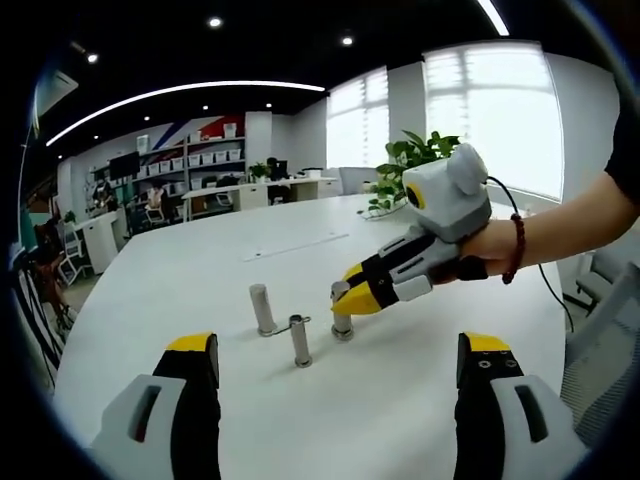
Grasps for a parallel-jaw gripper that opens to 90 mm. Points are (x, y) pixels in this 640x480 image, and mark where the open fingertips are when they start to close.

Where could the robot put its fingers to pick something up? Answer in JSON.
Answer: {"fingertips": [[248, 317], [275, 302]]}

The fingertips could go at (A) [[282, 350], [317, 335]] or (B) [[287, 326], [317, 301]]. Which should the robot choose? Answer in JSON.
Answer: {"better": "A", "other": "misses"}

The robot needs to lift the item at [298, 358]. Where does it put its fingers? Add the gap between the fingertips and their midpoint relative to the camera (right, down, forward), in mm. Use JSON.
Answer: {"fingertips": [[281, 344], [318, 340]], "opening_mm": 36, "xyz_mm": [-32, 95, 185]}

